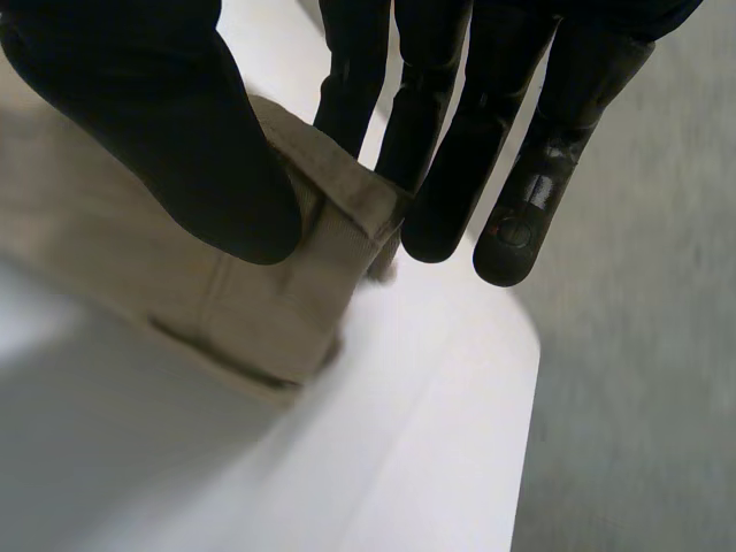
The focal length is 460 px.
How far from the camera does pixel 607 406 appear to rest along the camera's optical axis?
62.2 centimetres

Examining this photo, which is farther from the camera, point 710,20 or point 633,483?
point 633,483

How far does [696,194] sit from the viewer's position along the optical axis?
504 mm

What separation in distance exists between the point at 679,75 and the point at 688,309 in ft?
0.886

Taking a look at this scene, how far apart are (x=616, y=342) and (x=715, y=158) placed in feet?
0.801

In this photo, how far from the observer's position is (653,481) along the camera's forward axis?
2.037 feet

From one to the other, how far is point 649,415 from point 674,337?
119 millimetres

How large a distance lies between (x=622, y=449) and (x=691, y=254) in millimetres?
288

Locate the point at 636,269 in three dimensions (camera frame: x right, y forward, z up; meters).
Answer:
(0.336, 0.554, 0.003)

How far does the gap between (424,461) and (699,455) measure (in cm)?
44.4

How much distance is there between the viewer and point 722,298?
52.5 centimetres

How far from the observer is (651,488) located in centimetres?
62.4

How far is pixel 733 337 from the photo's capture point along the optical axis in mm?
533

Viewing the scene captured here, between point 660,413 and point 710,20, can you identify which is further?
point 660,413

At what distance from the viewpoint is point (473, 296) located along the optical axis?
563mm

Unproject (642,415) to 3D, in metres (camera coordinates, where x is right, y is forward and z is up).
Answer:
(0.376, 0.606, -0.194)

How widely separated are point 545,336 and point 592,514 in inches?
12.12

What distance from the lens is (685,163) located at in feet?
1.640

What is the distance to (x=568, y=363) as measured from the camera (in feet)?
2.054

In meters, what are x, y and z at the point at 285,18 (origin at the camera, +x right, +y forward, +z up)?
(-0.101, 0.581, 0.327)
